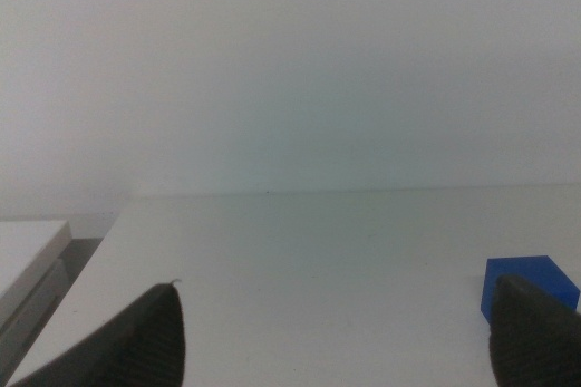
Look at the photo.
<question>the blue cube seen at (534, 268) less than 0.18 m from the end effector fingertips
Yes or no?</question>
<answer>No.</answer>
